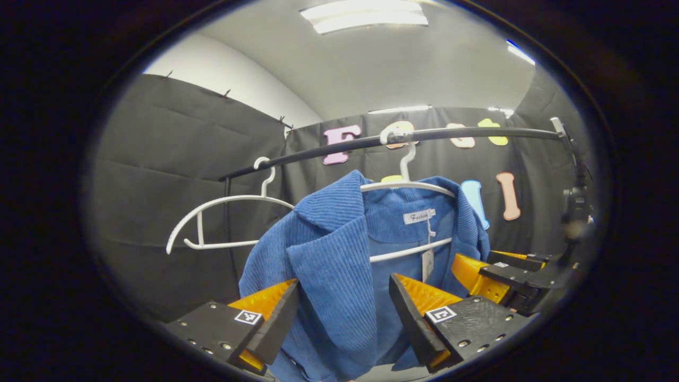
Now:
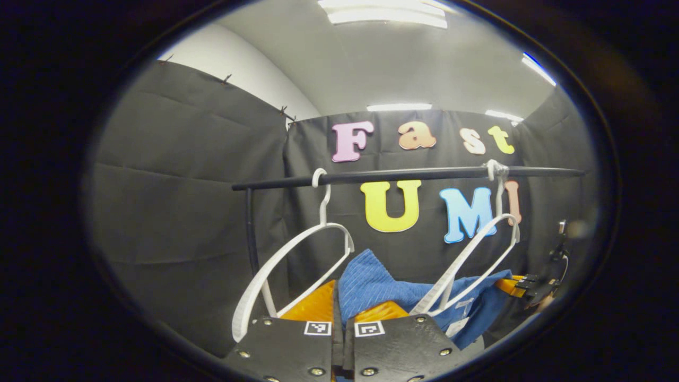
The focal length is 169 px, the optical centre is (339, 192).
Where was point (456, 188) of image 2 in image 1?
hidden
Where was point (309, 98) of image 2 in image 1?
[313, 109]
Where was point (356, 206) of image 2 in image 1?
hidden
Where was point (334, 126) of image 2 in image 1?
[325, 132]
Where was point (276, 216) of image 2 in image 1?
[272, 214]
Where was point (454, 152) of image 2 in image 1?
[440, 148]
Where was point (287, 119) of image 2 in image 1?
[286, 127]
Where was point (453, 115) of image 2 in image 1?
[440, 111]
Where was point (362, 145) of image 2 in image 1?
hidden
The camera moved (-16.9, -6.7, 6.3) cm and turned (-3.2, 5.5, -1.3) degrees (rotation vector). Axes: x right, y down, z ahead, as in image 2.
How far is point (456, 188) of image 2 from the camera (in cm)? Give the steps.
Match in image 1: hidden, so can't triangulate
Depth by eye ~ 75.5 cm
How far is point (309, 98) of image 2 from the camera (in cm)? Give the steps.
Match in image 1: (313, 109)
Lens distortion: too large to triangulate
Depth by eye ~ 234.0 cm
